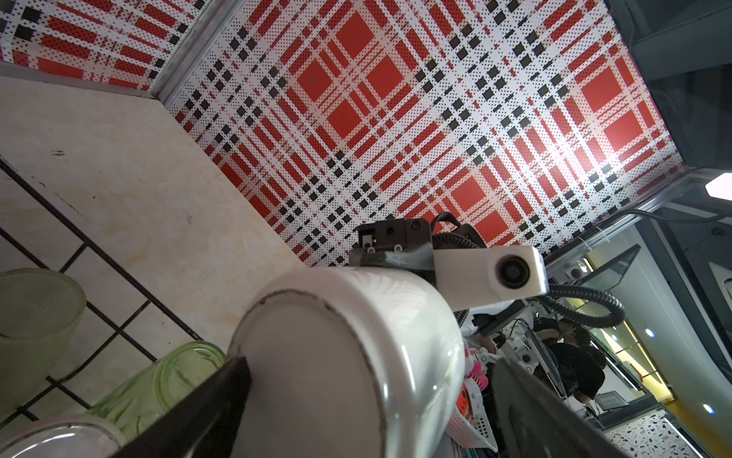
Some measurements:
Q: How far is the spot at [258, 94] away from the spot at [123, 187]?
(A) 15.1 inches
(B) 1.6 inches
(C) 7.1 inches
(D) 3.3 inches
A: A
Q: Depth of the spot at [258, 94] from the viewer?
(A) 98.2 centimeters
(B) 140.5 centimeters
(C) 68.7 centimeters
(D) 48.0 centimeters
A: C
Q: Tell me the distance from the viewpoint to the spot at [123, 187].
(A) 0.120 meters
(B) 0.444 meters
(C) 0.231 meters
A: B
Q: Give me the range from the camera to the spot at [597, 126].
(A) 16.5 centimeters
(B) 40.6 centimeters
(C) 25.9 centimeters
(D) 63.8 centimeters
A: D
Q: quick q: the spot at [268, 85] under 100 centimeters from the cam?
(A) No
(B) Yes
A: B
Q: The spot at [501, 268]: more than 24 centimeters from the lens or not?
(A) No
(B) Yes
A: A
